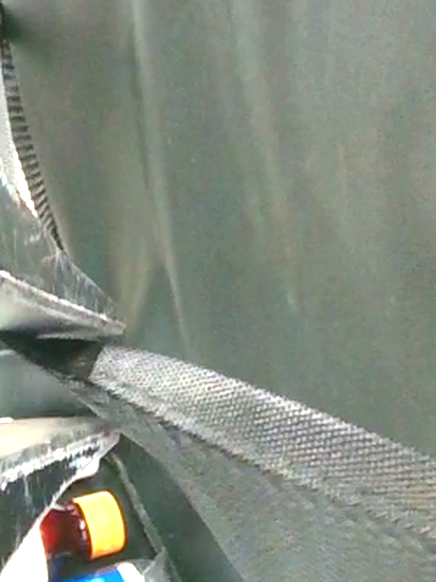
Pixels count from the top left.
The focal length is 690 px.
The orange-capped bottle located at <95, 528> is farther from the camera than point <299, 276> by 13.0 cm.
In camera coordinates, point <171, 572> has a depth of 30.5 cm.
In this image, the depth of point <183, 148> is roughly 18.2 cm.
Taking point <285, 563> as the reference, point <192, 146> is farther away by 5.0 cm.
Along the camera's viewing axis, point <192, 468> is 12.0 cm out.
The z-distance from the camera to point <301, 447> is 10.8 cm.
